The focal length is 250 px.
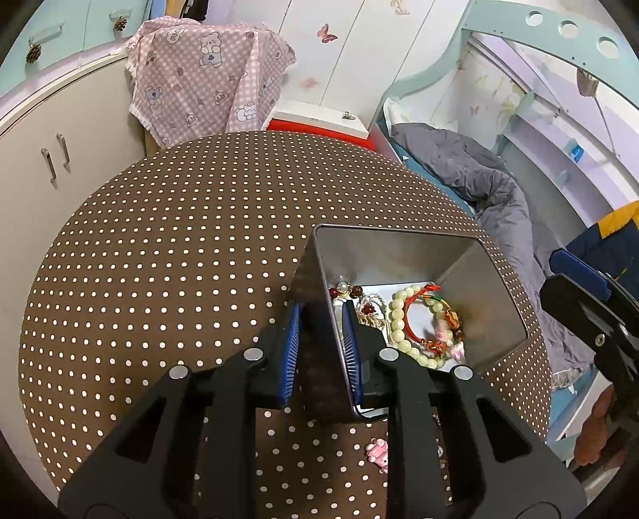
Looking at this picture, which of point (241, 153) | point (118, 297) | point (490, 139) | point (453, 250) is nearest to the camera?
point (118, 297)

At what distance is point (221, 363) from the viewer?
12.2cm

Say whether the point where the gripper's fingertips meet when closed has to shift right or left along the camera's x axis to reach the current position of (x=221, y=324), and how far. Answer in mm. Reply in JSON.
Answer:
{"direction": "left", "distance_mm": 61}

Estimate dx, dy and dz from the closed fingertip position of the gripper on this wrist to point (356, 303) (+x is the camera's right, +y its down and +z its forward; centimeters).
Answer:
(2.5, 0.5, 4.2)

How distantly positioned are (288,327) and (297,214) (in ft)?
0.459

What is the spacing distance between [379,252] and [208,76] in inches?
33.56

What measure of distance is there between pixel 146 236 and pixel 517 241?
0.935m

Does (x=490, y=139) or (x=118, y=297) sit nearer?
(x=118, y=297)

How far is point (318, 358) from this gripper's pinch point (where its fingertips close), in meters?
0.031

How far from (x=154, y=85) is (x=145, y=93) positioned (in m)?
0.044

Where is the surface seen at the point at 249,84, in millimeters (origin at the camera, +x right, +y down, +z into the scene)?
(-233, -528, 648)

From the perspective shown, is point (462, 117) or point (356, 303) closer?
point (356, 303)

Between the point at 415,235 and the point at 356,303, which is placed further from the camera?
the point at 356,303

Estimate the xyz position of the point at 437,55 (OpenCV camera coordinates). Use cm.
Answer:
(76.0, -125.4, 110.9)

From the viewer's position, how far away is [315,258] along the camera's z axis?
11.1 cm

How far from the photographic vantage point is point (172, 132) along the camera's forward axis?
0.741 metres

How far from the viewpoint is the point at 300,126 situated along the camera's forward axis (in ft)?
3.952

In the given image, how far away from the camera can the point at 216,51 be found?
0.561m

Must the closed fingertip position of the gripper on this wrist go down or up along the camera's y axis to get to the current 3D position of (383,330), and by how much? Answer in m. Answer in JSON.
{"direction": "down", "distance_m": 0.025}

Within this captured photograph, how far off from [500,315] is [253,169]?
0.868 ft

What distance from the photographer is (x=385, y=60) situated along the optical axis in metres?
1.172

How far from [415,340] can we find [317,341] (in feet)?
0.310

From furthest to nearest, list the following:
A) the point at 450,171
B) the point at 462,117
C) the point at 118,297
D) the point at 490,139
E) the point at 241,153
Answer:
1. the point at 490,139
2. the point at 462,117
3. the point at 450,171
4. the point at 241,153
5. the point at 118,297

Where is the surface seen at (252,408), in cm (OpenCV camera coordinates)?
(-2.0, 4.7, 6.0)

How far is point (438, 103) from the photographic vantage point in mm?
1384

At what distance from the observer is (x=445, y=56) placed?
43.03 inches

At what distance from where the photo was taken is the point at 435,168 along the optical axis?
1.087 m
